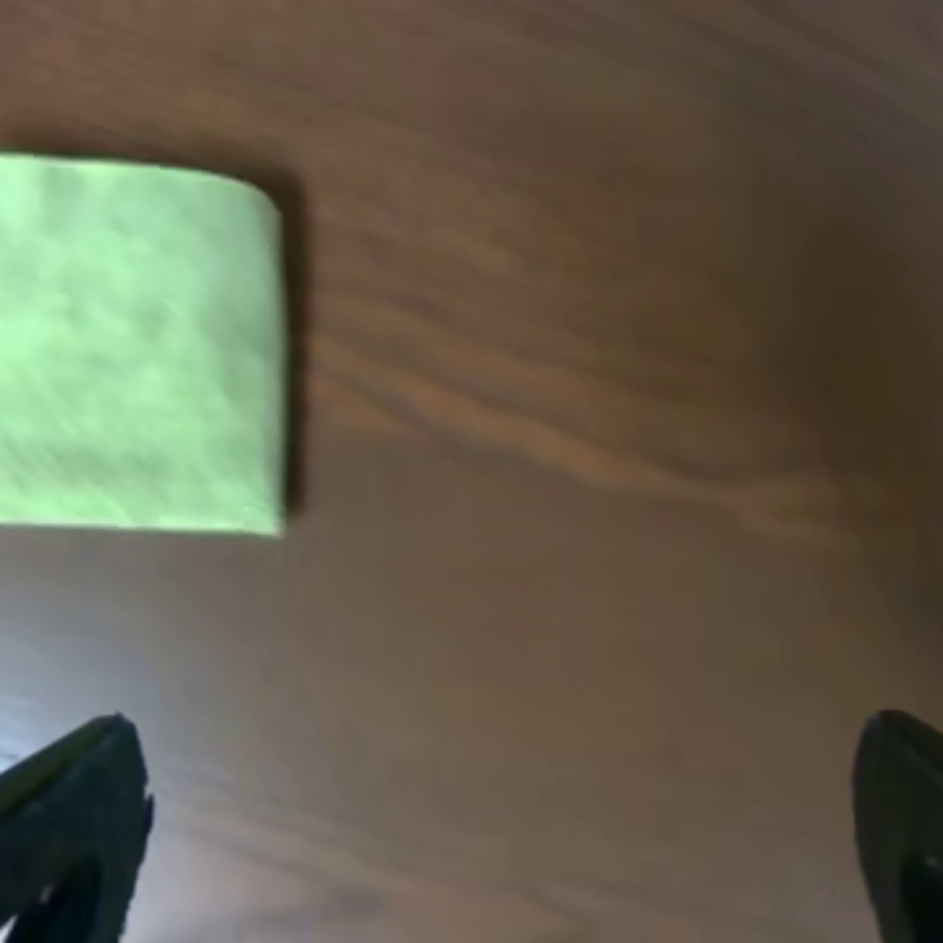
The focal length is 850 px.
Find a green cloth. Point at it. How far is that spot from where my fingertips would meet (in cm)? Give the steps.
Where the fingertips would meet: pixel (485, 779), depth ≈ 9.5 cm
Green cloth: pixel (51, 292), depth ≈ 28.2 cm
Forward = object depth - fingertip depth = 28.2 - 9.5 = 18.7 cm
Right of the fingertips ≈ -14.5 cm
Down from the fingertips ≈ -9.3 cm
Distance = √(forward² + right² + down²) = √(18.7² + (-14.5)² + (-9.3)²) = 25.4 cm
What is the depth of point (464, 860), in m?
0.337
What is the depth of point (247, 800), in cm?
32.5
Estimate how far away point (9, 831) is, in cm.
6.9
